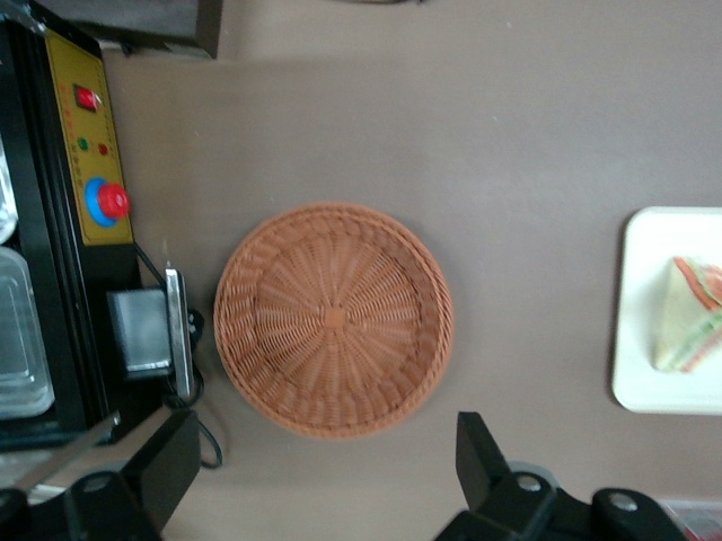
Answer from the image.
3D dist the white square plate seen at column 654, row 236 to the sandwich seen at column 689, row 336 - 14cm.
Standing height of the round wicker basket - 6cm.
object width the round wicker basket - 29cm.
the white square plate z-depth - 55cm.
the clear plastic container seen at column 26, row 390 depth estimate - 50cm.
